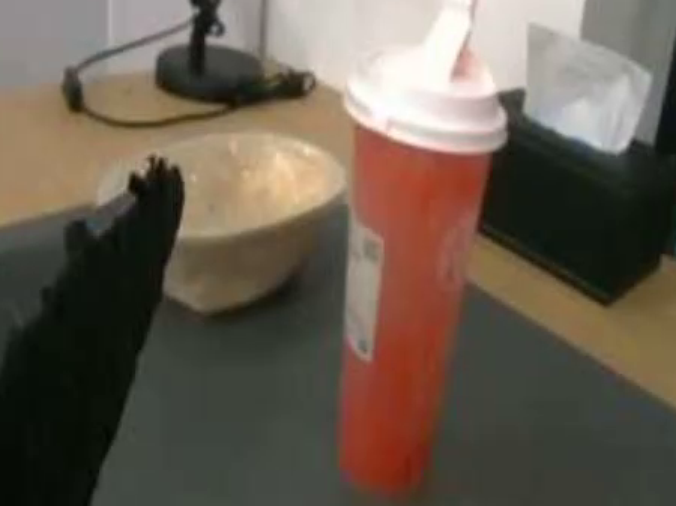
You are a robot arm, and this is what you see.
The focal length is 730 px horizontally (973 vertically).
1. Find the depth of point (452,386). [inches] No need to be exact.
21 inches
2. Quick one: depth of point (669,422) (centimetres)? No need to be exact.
52 centimetres
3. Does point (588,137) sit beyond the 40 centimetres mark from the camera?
yes
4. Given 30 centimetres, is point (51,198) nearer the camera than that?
no
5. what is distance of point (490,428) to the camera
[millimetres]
494 millimetres
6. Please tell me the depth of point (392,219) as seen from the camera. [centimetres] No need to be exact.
37 centimetres
